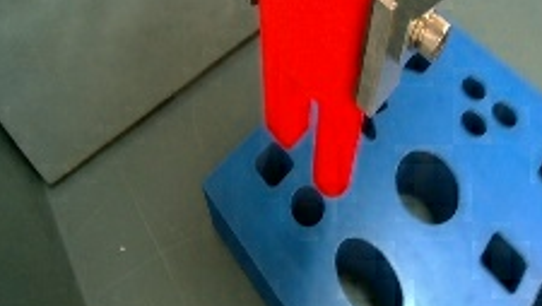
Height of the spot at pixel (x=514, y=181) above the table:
4.9 centimetres
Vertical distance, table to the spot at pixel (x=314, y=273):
4.9 centimetres
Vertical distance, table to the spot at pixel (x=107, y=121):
1.5 centimetres
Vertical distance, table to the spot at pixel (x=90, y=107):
2.6 centimetres
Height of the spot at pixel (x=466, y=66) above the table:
4.9 centimetres
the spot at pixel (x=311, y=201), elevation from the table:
3.5 centimetres
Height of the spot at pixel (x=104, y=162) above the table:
0.0 centimetres
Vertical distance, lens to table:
27.3 centimetres
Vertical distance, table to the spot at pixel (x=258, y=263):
4.8 centimetres
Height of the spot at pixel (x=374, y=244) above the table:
4.9 centimetres
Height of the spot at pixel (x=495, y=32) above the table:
0.0 centimetres
